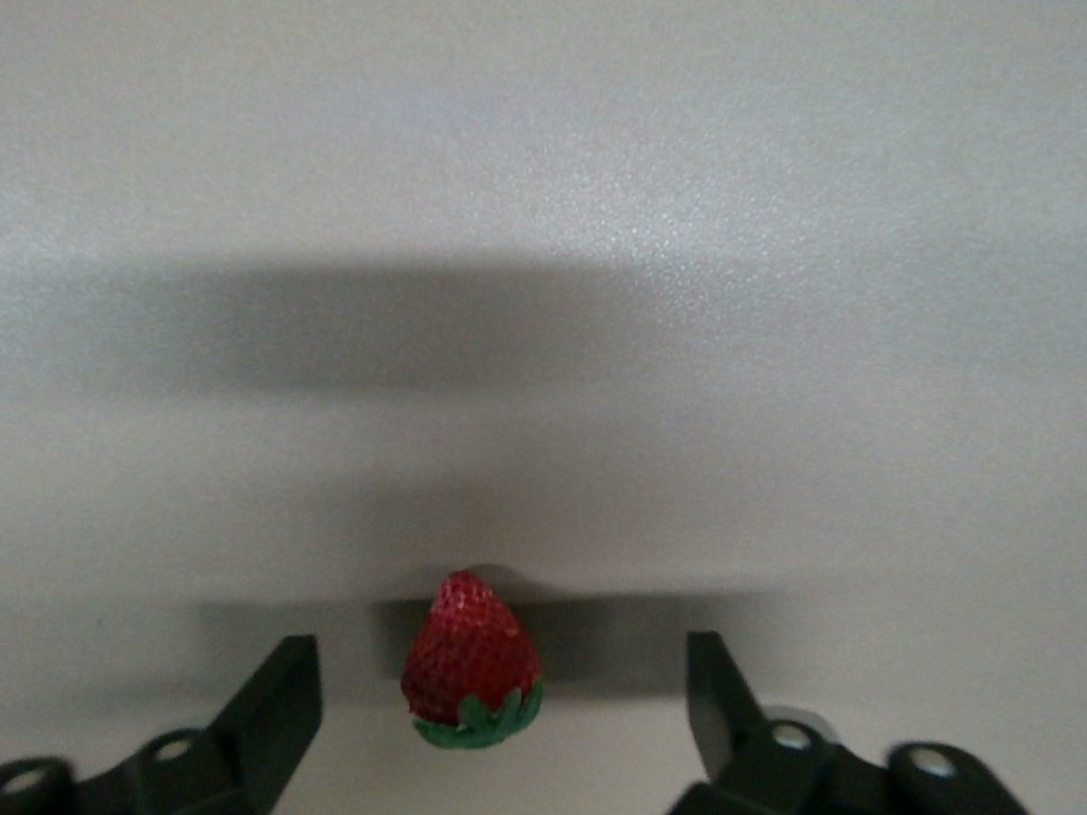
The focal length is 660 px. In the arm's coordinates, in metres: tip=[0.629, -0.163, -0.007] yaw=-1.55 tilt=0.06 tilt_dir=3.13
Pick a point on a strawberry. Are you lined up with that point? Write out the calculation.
Strawberry: pixel (469, 683)
Going straight down, the gripper lands at: (504, 649)
Offset right in the picture ≈ -0.006 m
Offset up in the picture ≈ 0.008 m, after correcting for the viewing angle (in raw pixels, the point is below the landing spot)
Picture right, in the arm's axes = (cos(yaw), sin(yaw)) = (cos(-1.55), sin(-1.55)) = (0.021, -1.000)
Picture up, in the arm's axes = (-sin(yaw), cos(yaw)) = (1.000, 0.021)
Move = offset right * picture right + offset up * picture up = -0.006 * (0.021, -1.000) + 0.008 * (1.000, 0.021) = (0.008, 0.006) m
Goal = tip + move = (0.629, -0.163) + (0.008, 0.006) = (0.637, -0.157) m
Length of the move = sqrt(0.008^2 + 0.006^2) = 0.010 m
Lined up (within 0.02 m)? 0.010 < 0.02, so yes
